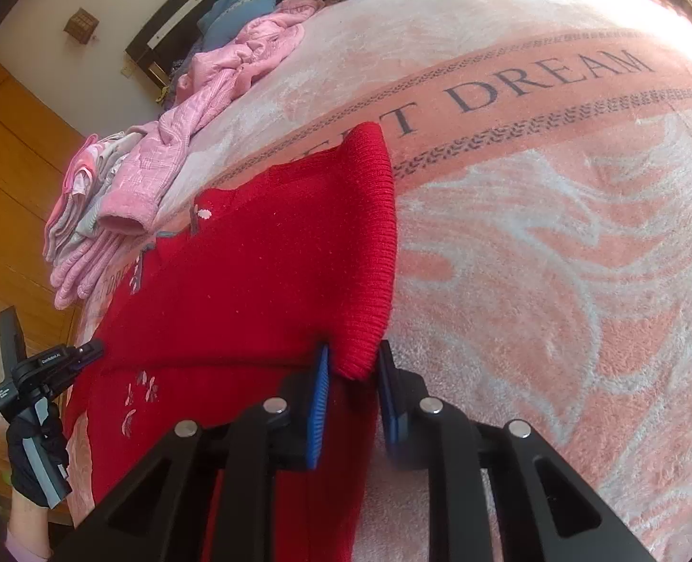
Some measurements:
What's the depth to the spot at pixel x=112, y=270? Answer in millimetres. Reply in plain English. Answer: The depth of the spot at pixel x=112, y=270 is 429 millimetres.
What's the depth to the spot at pixel x=585, y=277? Answer in millimetres. Reply in plain English. Answer: The depth of the spot at pixel x=585, y=277 is 85 millimetres.
What's the depth to the spot at pixel x=502, y=252? Answer in millimetres. Reply in plain English. Answer: The depth of the spot at pixel x=502, y=252 is 108 millimetres.
What's the depth to the spot at pixel x=314, y=185? Answer in millimetres. Reply in plain English. Answer: The depth of the spot at pixel x=314, y=185 is 170 millimetres.
What's the depth to the spot at pixel x=364, y=393? Answer in millimetres. Reply in plain English. Answer: The depth of the spot at pixel x=364, y=393 is 110 millimetres.
What's the depth to the spot at pixel x=507, y=349? Answer in millimetres. Reply in plain English. Answer: The depth of the spot at pixel x=507, y=349 is 93 millimetres.
the depth at the spot at pixel x=321, y=415? Answer in millimetres. Reply in plain English. Answer: The z-distance from the camera to the spot at pixel x=321, y=415 is 82 millimetres.
